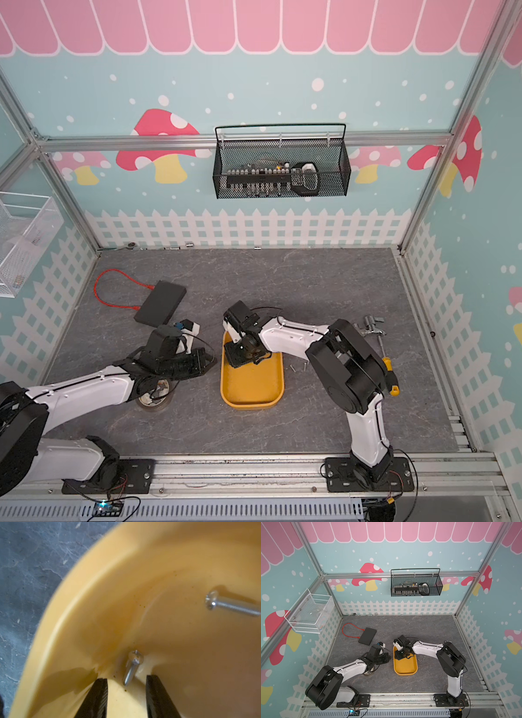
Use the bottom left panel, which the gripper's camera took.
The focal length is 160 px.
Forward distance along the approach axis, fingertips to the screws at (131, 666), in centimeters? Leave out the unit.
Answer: 0.7
